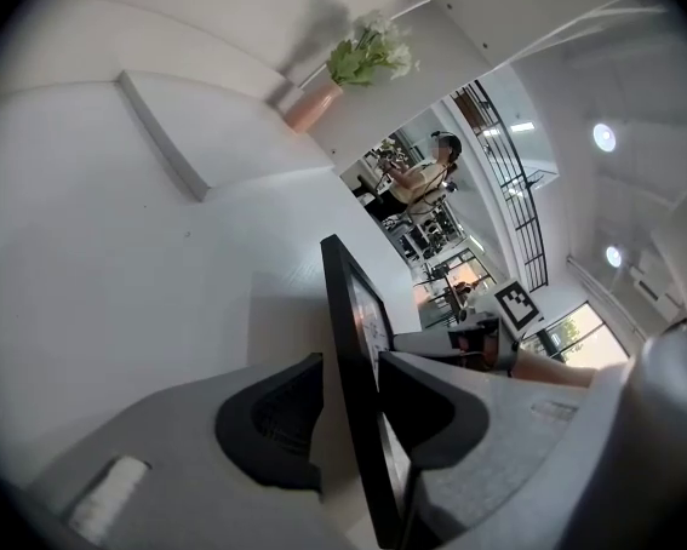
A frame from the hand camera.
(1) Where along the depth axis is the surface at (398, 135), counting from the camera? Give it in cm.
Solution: 387.3 centimeters
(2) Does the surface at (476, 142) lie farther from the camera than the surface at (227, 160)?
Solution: yep
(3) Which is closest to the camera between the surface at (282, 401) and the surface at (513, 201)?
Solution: the surface at (282, 401)
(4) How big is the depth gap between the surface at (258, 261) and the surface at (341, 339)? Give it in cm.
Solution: 2.9 centimeters
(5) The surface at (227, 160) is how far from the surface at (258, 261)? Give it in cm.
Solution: 10.3 centimeters
